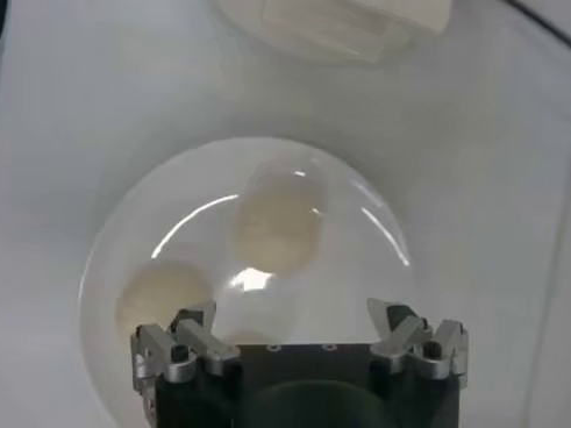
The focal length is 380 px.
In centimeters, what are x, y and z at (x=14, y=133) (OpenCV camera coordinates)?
(-23.4, -7.0, 32.3)

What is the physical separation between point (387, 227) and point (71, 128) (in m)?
0.311

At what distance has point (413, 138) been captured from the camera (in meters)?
0.404

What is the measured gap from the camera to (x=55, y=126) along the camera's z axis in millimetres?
329

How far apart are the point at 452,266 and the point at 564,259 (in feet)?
0.490

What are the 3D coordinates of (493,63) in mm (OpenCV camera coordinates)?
(226, -163, 422)

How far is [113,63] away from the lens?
0.338m

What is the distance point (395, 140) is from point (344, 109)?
0.063 metres

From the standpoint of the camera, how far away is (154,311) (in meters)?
0.346

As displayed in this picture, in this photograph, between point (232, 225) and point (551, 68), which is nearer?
point (232, 225)

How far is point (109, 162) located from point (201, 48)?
13.4 cm

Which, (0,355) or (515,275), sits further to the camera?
(515,275)

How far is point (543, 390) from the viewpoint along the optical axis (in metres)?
0.455

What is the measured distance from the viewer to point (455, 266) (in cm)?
42.1

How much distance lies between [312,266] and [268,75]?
191 mm

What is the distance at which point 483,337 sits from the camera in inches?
17.08

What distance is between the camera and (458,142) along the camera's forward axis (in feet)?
1.366

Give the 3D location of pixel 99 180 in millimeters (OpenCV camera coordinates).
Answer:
(-167, -30, 338)

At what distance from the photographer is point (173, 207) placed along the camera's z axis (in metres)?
0.346

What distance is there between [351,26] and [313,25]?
0.130 ft
